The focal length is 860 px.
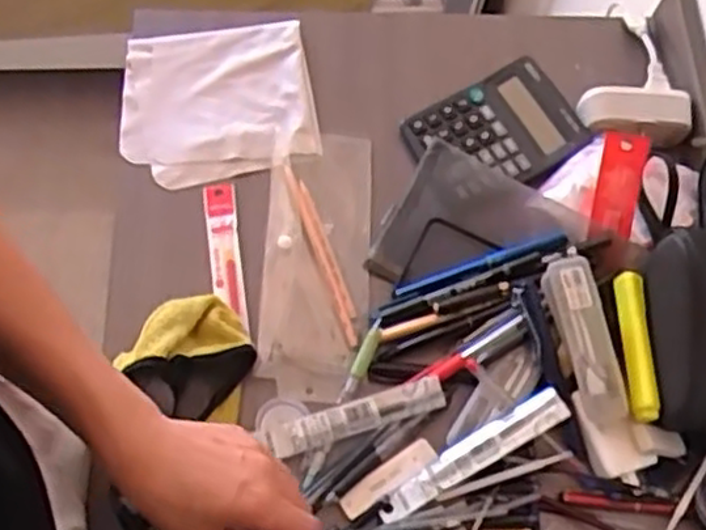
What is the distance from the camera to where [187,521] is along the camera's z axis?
50.6 centimetres

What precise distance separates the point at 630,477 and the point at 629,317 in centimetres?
11.4

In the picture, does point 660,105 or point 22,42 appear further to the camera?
point 22,42

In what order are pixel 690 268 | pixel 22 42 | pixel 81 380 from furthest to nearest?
pixel 22 42 > pixel 690 268 > pixel 81 380

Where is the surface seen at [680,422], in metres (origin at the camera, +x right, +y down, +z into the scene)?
(0.225, 0.108, 0.596)

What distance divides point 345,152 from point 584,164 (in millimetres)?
202

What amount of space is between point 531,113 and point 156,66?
33.3cm

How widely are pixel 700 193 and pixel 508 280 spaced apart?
0.539 ft

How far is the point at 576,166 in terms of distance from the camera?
2.348 ft

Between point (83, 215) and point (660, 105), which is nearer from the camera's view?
point (660, 105)

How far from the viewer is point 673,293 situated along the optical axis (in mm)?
603

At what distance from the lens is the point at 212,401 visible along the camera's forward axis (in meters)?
0.625

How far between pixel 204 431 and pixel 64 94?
1.150 metres

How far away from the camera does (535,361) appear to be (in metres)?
0.644

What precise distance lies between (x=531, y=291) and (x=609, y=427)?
0.112 meters

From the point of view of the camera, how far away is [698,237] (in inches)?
23.60

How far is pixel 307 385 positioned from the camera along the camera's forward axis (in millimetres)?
651

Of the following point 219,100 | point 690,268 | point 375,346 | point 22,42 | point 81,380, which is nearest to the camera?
point 81,380

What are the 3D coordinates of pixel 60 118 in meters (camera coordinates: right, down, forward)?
(-0.527, -0.265, 1.538)

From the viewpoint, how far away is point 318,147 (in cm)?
73.8

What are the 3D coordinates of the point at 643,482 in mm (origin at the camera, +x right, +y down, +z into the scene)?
(210, 157, 626)

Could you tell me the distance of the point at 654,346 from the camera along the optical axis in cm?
61.5

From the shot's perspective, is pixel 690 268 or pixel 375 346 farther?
pixel 375 346
